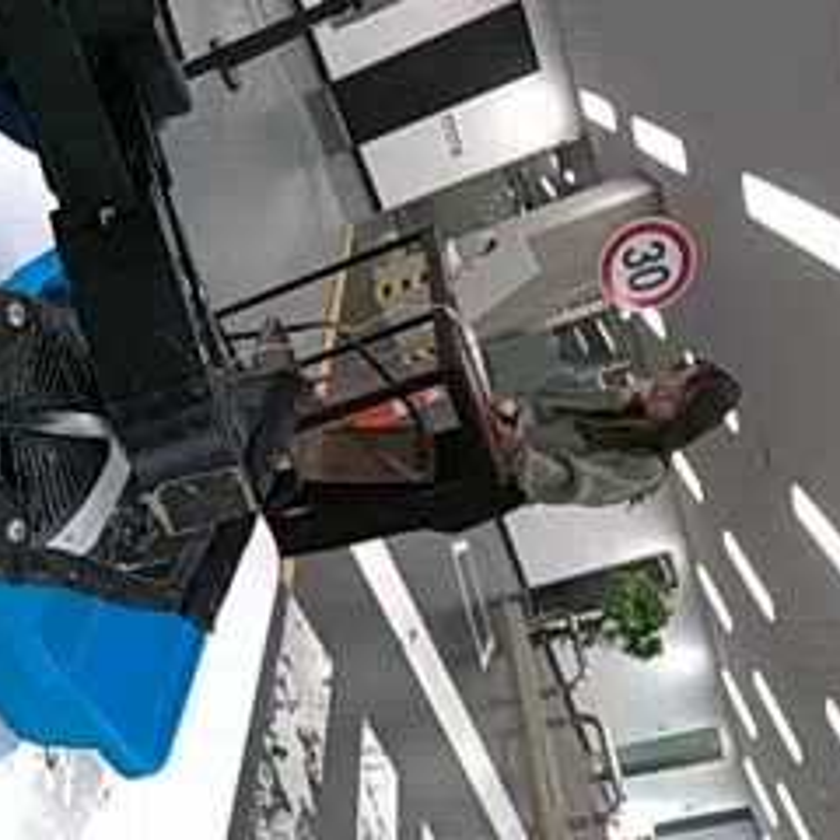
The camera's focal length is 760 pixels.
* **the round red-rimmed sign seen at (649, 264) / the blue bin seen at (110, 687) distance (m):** 3.6
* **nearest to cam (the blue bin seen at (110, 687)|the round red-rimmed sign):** blue bin
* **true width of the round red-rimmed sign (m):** 0.4
